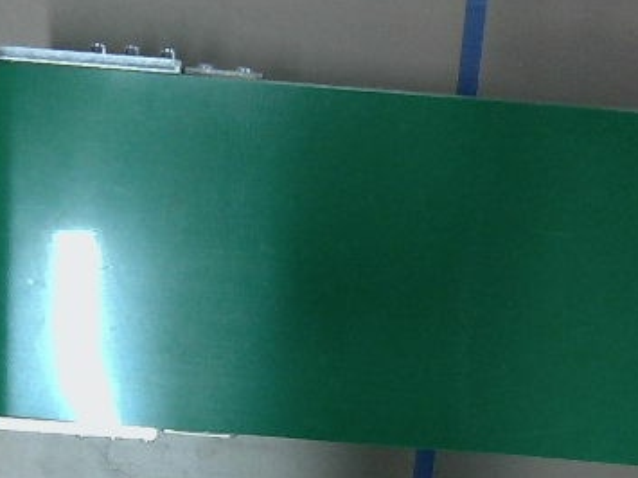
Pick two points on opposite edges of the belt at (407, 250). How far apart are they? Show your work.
Real span ≈ 14.9 cm
Edges: (391, 445), (420, 96)
Apparent span = √((420 − 391)² + (445 − 96)²) = 350 px
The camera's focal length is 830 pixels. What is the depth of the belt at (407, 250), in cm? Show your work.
Depth = focal length × real span / apparent span = 830 × 14.9 / 350 = 35.3 cm
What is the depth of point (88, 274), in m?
0.356
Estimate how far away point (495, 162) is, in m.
0.347
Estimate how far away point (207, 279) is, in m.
0.356
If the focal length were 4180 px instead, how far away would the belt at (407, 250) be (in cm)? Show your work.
Depth = focal length × real span / apparent span = 4180 × 14.9 / 350 = 177.9 cm
